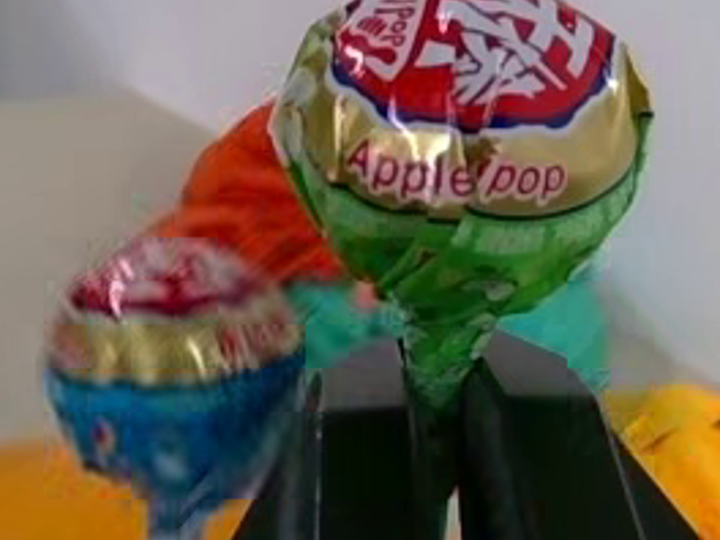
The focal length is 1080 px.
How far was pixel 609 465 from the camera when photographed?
76mm

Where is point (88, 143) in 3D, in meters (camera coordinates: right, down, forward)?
(-0.223, -0.104, 0.891)

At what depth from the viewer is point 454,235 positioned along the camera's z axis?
0.077m

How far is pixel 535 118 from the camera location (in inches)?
3.06

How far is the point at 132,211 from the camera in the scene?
2.618 feet

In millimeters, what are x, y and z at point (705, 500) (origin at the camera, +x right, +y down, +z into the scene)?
(174, 117, 541)

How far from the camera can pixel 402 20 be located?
0.274 feet

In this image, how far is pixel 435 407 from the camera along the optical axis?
0.291 ft

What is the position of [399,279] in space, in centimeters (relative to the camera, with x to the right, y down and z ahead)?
(0.3, 0.1, 8.0)

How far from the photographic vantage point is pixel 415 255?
0.079m

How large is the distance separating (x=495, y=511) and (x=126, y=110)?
0.940 meters

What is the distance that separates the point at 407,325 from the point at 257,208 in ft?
2.128

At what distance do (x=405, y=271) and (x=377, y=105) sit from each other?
0.012m

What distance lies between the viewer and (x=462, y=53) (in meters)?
0.081

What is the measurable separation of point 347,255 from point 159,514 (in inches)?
2.62

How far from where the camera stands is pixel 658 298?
72.3 centimetres
